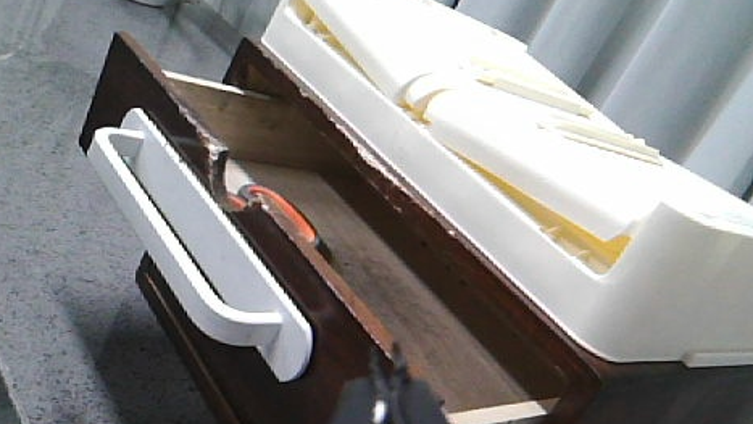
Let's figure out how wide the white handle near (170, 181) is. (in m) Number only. 0.040
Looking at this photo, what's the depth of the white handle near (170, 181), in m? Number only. 0.403
